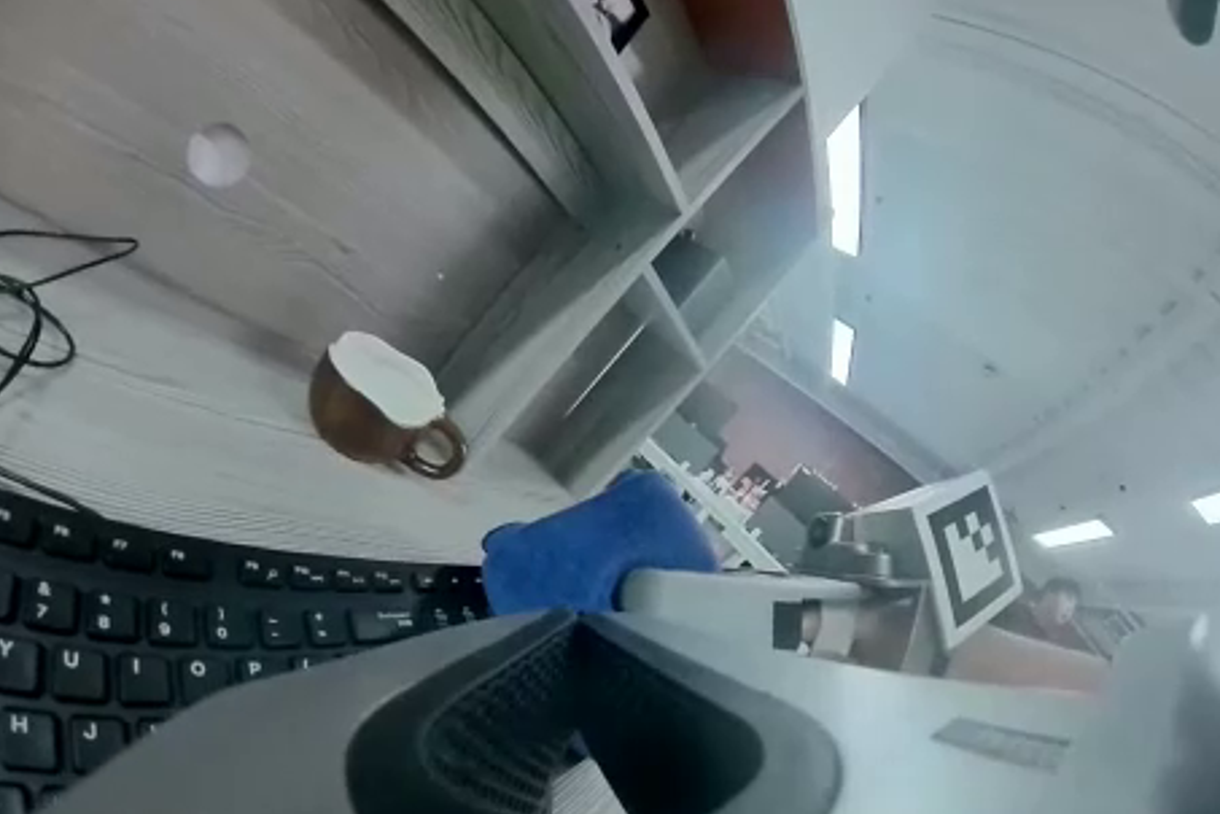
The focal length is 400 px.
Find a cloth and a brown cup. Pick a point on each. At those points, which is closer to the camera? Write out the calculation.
Cloth: pixel (569, 561), depth: about 18.1 cm
Brown cup: pixel (343, 413), depth: about 26.2 cm
Comparison: 18.1 < 26.2
Closer: cloth
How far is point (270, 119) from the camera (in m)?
0.23
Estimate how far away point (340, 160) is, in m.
0.28
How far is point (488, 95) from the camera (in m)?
0.30
